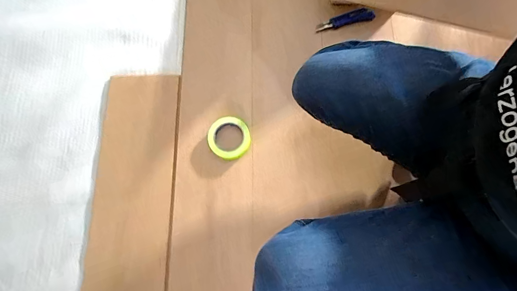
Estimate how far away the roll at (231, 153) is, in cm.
76.0
